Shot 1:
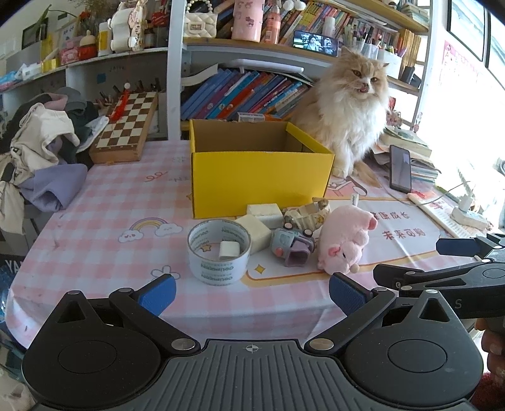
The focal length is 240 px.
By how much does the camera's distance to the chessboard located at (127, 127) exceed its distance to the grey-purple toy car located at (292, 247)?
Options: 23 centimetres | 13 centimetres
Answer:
23 centimetres
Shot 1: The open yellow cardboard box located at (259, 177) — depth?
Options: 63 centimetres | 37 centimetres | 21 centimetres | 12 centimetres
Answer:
37 centimetres
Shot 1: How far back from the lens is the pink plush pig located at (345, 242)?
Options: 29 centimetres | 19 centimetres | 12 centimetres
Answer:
29 centimetres
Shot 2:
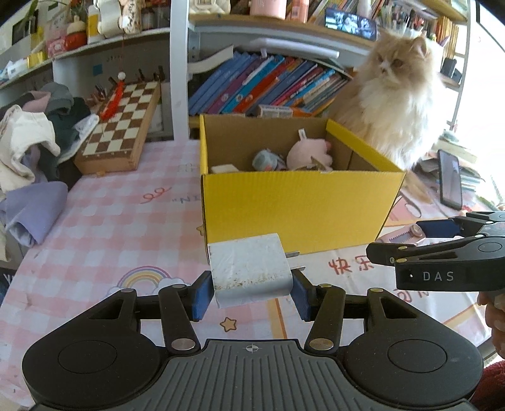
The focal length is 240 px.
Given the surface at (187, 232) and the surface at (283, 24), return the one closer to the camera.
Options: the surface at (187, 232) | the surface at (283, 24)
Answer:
the surface at (187, 232)
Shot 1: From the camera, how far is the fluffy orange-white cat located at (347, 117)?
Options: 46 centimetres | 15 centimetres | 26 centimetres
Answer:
46 centimetres
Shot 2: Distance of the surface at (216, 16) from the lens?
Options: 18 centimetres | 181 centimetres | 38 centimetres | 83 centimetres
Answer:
38 centimetres
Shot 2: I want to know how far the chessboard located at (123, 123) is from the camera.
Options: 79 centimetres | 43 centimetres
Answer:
43 centimetres
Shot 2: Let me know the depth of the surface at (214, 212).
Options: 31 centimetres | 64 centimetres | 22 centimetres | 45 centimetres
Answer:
22 centimetres
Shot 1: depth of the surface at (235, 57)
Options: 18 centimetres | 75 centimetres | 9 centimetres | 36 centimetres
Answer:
75 centimetres
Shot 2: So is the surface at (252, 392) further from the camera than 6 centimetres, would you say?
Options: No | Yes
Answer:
No
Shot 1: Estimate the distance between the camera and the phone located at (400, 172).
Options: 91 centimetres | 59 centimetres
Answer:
59 centimetres
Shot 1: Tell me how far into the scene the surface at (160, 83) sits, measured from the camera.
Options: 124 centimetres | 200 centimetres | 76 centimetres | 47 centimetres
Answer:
76 centimetres
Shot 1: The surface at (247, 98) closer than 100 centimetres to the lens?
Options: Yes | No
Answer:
Yes
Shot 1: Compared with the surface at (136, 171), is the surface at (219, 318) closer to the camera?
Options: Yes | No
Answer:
Yes
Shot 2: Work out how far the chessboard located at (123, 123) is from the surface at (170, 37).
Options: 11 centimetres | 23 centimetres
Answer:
23 centimetres
